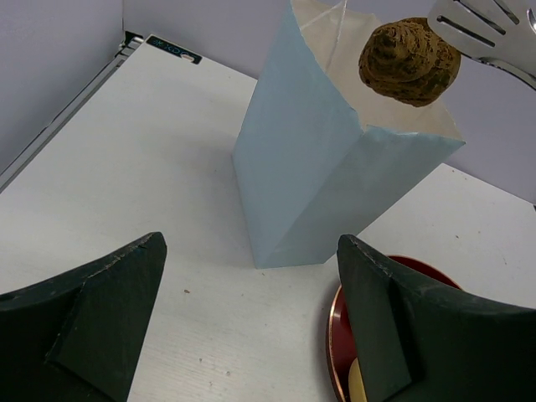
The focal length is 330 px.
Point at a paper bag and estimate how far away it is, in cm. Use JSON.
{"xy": [330, 151], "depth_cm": 29.0}
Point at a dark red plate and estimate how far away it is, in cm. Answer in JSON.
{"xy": [341, 353], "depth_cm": 41.2}
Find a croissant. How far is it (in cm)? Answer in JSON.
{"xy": [408, 64], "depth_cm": 21.8}
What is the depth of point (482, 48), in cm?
22.9
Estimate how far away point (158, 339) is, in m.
0.360
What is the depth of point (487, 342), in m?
0.053
